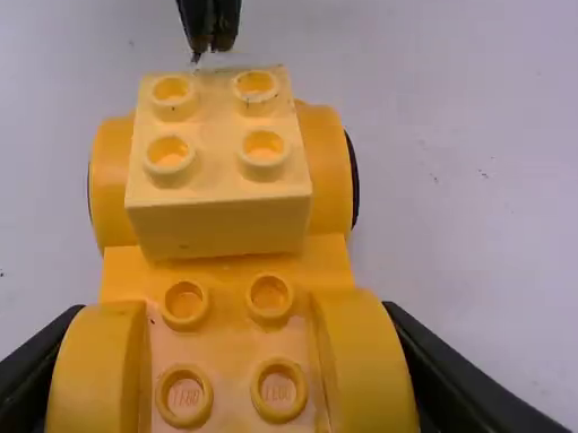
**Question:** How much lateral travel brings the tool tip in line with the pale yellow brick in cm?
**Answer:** Estimate: 0.4 centimetres to the left.

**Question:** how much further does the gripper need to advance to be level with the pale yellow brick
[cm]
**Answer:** Roughly 0.7 centimetres.

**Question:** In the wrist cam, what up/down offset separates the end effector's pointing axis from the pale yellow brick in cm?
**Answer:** Moving 4.0 centimetres up aligns it.

